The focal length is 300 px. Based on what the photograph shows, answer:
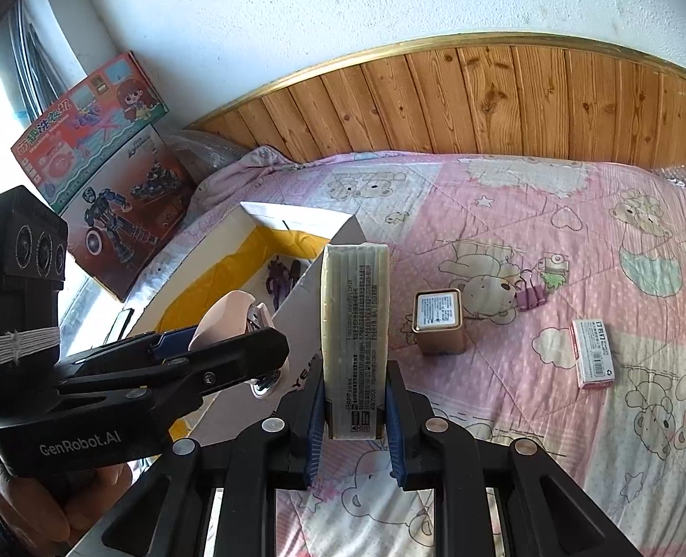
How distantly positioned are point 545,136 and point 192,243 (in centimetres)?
80.9

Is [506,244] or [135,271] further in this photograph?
[135,271]

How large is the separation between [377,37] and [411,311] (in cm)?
46.8

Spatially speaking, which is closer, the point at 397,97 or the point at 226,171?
the point at 397,97

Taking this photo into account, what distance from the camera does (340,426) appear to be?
103 mm

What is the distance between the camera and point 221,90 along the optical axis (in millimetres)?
613

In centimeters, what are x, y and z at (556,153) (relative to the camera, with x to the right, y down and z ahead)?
(38.1, -23.2, 40.1)

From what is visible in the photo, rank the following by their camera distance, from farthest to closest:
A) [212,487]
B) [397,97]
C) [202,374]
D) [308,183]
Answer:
[308,183], [397,97], [202,374], [212,487]

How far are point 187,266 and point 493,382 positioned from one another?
398 mm

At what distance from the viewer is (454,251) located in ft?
1.183

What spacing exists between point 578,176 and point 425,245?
305 millimetres

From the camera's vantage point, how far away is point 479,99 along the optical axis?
0.405 m

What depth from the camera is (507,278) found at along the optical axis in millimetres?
306

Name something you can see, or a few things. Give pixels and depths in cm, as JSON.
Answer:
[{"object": "small staple box", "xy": [593, 353], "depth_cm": 19.7}, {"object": "tissue pack", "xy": [356, 330], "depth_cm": 10.3}, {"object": "gold tin", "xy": [438, 321], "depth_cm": 25.6}, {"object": "wooden headboard", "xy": [498, 104], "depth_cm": 39.5}, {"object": "pink cartoon quilt", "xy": [570, 264], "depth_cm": 27.7}]

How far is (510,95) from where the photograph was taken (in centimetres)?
36.8

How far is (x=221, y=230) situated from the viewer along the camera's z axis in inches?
15.98

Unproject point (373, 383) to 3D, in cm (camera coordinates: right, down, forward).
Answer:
(1.1, 3.8, 10.2)

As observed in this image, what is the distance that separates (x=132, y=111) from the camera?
62.6cm
